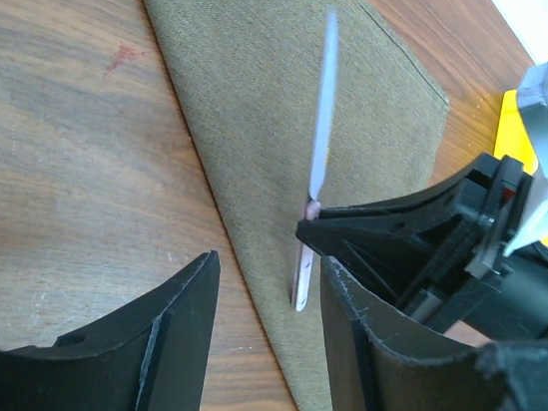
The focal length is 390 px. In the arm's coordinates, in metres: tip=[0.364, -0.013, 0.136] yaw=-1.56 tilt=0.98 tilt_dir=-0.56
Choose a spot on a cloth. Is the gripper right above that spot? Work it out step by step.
Cloth: pixel (238, 21)
Spot straight below the gripper: (150, 227)
Gap right in the image ≈ 0.062 m
Gap up in the image ≈ 0.140 m
Image right, in the arm's axes = (cos(yaw), sin(yaw)) = (cos(-1.56), sin(-1.56)) = (0.011, -1.000)
Image up, in the arm's axes = (-sin(yaw), cos(yaw)) = (1.000, 0.011)
Move = gap right × image right + gap up × image up = 0.062 × (0.011, -1.000) + 0.140 × (1.000, 0.011) = (0.141, -0.060) m
New position = tip + move = (0.364, -0.013) + (0.141, -0.060) = (0.505, -0.073) m
Length of the move = √(0.141² + (-0.060)²) = 0.153 m
Lined up (within 0.02 m)? 0.153 ≥ 0.02, so no
